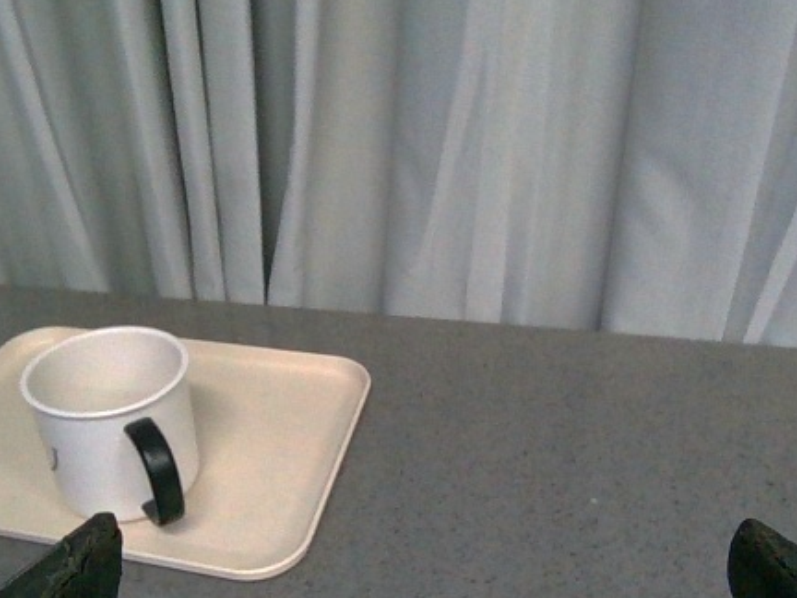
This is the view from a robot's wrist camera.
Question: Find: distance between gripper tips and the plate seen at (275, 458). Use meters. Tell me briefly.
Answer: Looks like 0.397 m.

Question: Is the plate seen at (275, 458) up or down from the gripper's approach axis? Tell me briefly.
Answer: Move the gripper down.

